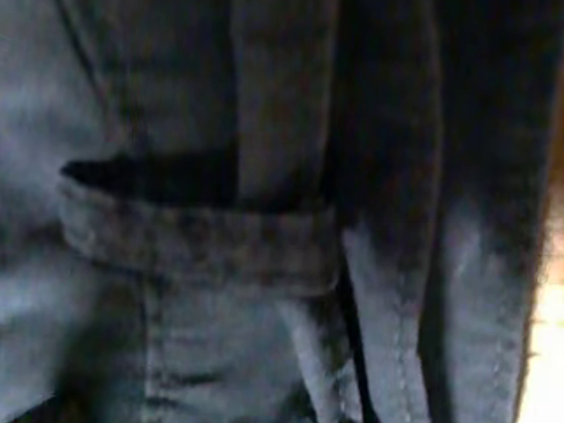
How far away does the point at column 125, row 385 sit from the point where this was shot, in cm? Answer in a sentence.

The estimated depth of the point at column 125, row 385 from the camera is 9.5 cm.

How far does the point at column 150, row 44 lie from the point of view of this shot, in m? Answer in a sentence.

The point at column 150, row 44 is at a depth of 0.076 m.

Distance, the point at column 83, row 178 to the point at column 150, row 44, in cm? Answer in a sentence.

A string stretched from the point at column 83, row 178 to the point at column 150, row 44 would measure 2.1 cm.

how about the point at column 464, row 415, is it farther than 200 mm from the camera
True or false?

False.

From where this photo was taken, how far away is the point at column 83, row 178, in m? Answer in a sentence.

The point at column 83, row 178 sits 0.084 m from the camera.

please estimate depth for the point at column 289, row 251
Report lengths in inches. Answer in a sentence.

In camera coordinates, the point at column 289, row 251 has a depth of 2.9 in.

